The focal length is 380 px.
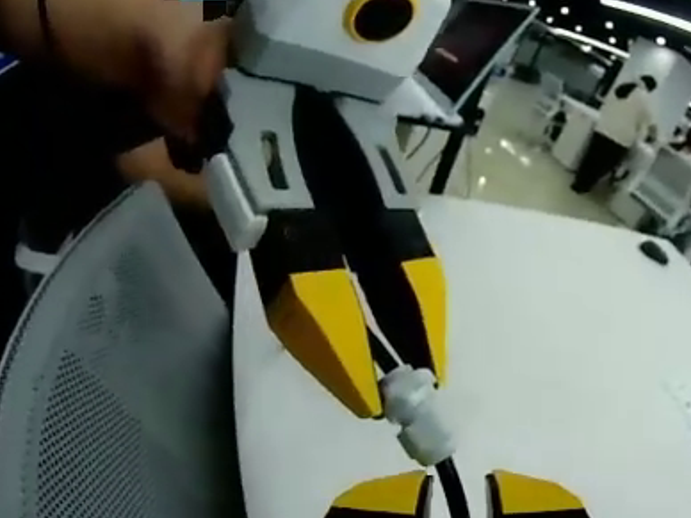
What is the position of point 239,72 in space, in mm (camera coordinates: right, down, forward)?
(-46, -73, 133)

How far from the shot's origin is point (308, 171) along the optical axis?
153 mm

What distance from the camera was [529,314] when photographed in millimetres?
466

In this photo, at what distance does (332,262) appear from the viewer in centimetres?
11.6

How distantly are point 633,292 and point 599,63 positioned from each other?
5657 millimetres

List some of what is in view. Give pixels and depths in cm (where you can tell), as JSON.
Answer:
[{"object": "mesh chair", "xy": [109, 456]}, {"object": "gland", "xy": [414, 415], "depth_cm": 10.7}]

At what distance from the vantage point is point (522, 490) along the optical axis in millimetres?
75

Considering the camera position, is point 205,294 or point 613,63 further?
point 613,63

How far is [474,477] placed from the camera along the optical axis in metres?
0.28

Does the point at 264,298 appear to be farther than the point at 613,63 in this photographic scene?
No

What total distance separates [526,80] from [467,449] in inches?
227.22

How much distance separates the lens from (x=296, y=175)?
0.412 feet

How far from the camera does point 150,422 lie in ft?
0.76

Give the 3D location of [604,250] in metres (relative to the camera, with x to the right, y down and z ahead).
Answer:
(0.558, -0.030, 0.683)

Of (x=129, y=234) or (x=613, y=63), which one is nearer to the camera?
(x=129, y=234)

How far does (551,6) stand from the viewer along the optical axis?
4372 millimetres

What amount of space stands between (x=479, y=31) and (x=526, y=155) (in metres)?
3.70

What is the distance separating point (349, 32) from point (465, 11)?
2.509 ft
